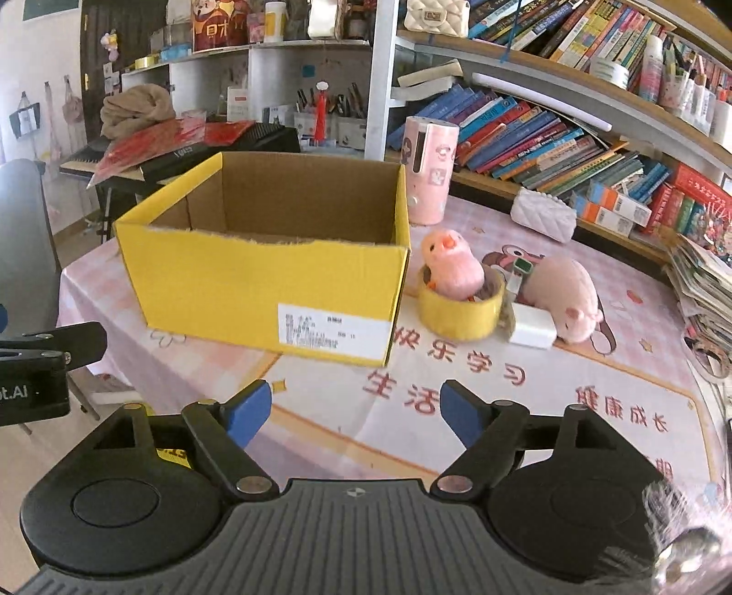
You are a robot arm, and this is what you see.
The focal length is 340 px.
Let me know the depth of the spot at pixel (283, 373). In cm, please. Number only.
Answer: 27.4
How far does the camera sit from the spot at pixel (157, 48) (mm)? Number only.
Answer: 813
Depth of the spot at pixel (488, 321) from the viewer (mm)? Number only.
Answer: 302
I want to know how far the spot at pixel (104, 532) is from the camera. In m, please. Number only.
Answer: 0.035
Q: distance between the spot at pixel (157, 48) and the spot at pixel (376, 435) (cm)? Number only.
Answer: 138.2
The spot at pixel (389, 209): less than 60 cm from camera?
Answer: Yes
